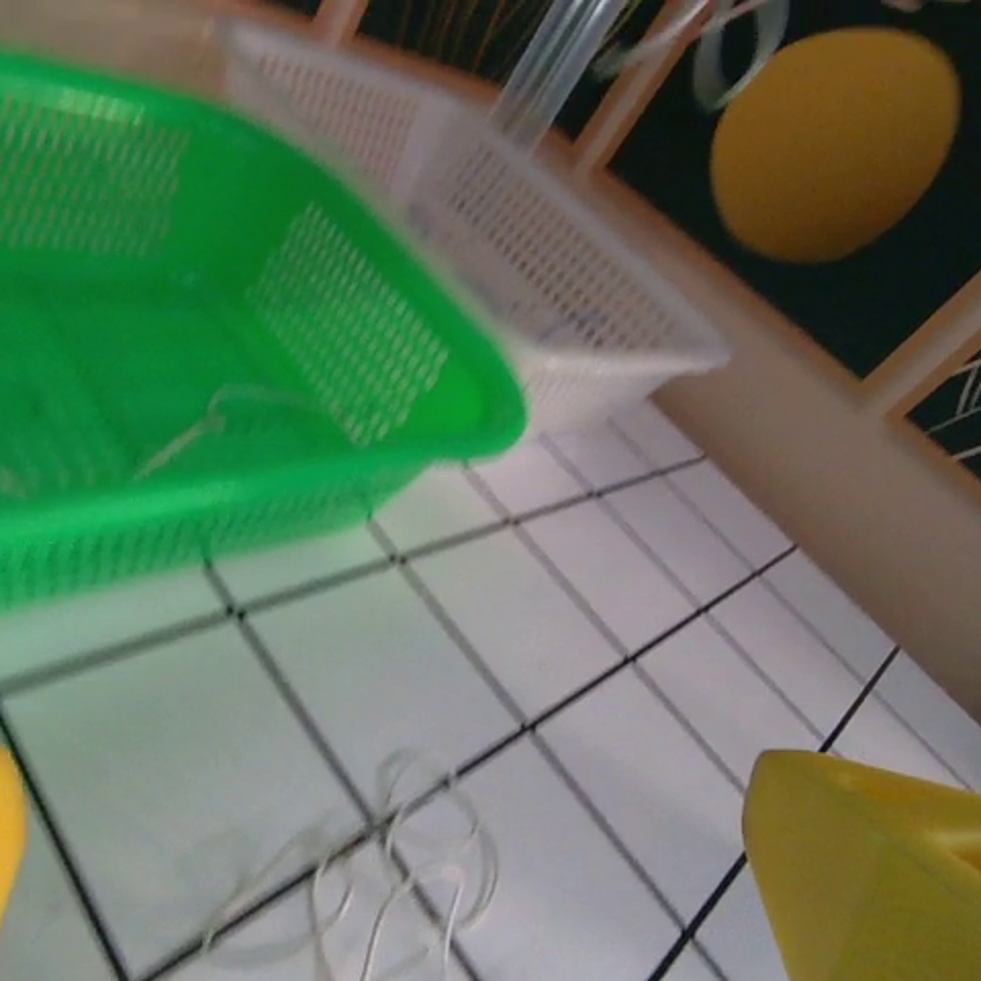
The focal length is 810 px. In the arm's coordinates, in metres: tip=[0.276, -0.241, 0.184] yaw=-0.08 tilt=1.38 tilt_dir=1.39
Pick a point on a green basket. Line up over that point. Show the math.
Green basket: at (95, 270)
Going straight down, the gripper lands: below the picture
Offset right in the picture ≈ -0.091 m
Offset up in the picture ≈ 0.363 m
Picture right, in the arm's axes = (cos(yaw), sin(yaw)) = (cos(-0.08), sin(-0.08)) = (0.997, -0.080)
Picture up, in the arm's axes = (-sin(yaw), cos(yaw)) = (0.080, 0.997)
Move = offset right × picture right + offset up × picture up = -0.091 × (0.997, -0.080) + 0.363 × (0.080, 0.997) = (-0.062, 0.369) m
New position = tip + move = (0.276, -0.241) + (-0.062, 0.369) = (0.214, 0.128) m
Length of the move = √((-0.062)² + 0.369²) = 0.374 m
Lined up already (within 0.02 m)? 0.374 ≥ 0.02, so no
